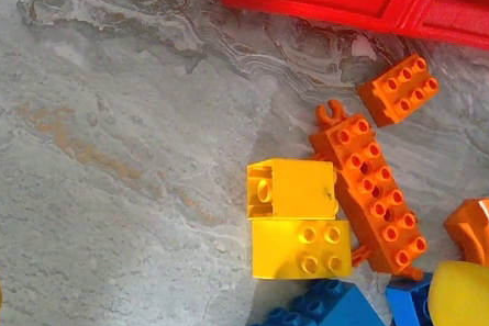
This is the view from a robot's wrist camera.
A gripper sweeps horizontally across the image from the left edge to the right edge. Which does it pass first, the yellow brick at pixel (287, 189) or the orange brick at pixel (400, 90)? the yellow brick
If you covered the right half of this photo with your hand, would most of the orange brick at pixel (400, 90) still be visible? no
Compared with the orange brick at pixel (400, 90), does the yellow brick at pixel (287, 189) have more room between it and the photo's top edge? yes
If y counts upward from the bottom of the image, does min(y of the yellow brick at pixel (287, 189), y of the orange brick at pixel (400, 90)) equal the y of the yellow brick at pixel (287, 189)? yes
